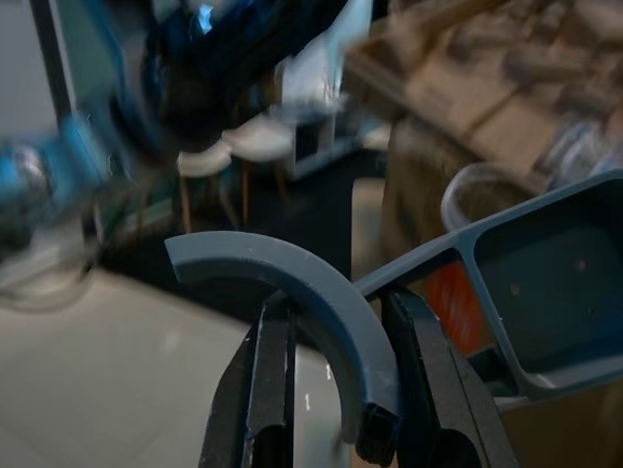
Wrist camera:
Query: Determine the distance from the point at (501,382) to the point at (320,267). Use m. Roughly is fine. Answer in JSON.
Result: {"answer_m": 0.06}
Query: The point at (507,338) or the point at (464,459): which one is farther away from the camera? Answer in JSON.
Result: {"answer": "point at (507,338)"}
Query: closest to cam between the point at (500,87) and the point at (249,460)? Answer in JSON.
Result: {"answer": "point at (249,460)"}
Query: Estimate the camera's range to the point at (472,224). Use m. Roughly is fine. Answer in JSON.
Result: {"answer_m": 0.11}
